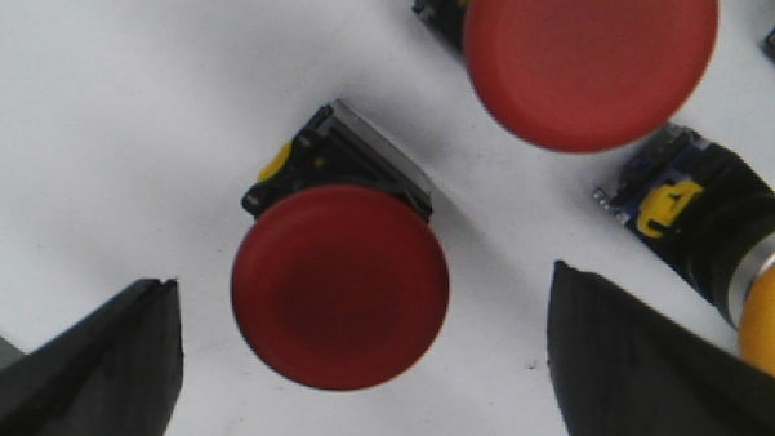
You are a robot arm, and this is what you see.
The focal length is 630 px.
Q: Which way, up or down in the wrist camera picture, should the jaws move so they point straight at the red button @ column 589, row 29?
A: Up
Q: What left-right shift would put the TCP in line with the red button @ column 589, row 29?
A: 3.5 centimetres right
